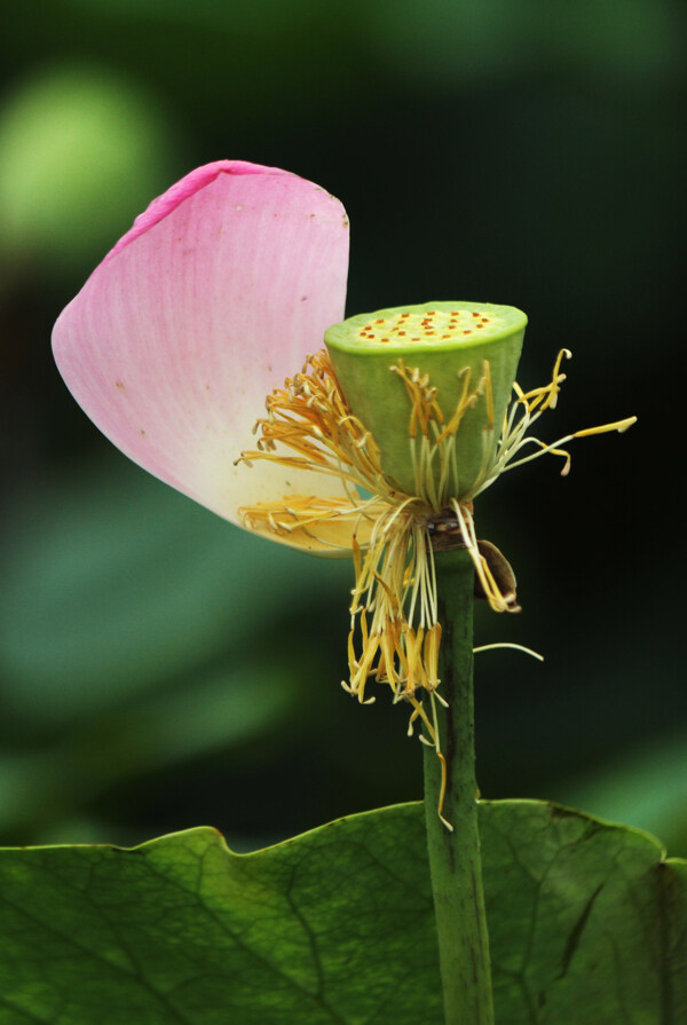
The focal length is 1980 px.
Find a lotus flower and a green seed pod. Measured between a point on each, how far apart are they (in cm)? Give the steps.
Lotus flower: at (314, 444), depth ≈ 37.0 cm
Green seed pod: at (443, 367), depth ≈ 32.4 cm
Gap in the image plane ≈ 2.5 cm
Depth gap = 37.0 - 32.4 = 4.6 cm
Total distance = √(gap in the image plane² + depth gap²) = √(2.5² + 4.6²) = 5.2 cm
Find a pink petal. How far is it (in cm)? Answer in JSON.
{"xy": [207, 325], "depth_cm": 35.9}
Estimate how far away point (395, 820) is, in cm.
40.7
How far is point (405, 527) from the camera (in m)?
0.352
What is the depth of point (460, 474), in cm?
34.2
